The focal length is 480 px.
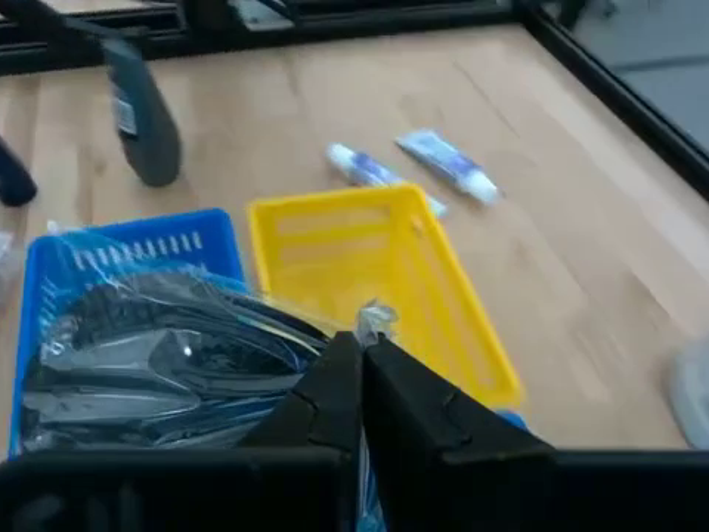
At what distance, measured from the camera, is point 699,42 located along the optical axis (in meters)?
2.513

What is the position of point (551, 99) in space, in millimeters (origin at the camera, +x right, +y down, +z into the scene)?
(196, -167, 498)

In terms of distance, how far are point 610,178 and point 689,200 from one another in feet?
0.207

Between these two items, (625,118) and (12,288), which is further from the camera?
(625,118)

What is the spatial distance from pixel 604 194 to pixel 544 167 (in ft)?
0.172

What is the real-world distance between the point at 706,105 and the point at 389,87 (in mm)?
2282

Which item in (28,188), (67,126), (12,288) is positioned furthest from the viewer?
(67,126)

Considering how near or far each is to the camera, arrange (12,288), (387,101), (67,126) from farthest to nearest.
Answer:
1. (387,101)
2. (67,126)
3. (12,288)

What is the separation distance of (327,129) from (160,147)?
0.156 metres

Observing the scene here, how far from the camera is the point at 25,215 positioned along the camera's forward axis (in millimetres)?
331

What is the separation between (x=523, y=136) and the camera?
17.86 inches

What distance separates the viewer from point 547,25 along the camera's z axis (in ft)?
1.843

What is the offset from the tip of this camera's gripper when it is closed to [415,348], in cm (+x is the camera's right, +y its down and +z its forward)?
(3.8, 3.3, 19.4)

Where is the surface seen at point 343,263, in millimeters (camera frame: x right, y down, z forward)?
(-9, -2, 336)

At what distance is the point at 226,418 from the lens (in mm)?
136

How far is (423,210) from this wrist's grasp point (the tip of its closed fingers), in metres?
0.206

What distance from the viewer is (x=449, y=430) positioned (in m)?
0.063

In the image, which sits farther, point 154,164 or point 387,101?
point 387,101

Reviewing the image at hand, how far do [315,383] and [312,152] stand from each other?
0.352 metres

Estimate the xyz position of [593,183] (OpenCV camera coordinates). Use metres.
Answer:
(0.201, -0.070, 0.425)

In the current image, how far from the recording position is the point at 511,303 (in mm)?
338

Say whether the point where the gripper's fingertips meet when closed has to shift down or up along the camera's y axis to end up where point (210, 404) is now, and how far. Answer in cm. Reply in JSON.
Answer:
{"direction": "down", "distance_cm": 2.2}

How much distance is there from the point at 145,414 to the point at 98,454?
119mm

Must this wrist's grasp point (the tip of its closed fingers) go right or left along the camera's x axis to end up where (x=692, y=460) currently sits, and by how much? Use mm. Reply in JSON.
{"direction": "right", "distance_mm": 24}

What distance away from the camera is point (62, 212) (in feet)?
1.105

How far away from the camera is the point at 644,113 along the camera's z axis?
1.542 feet
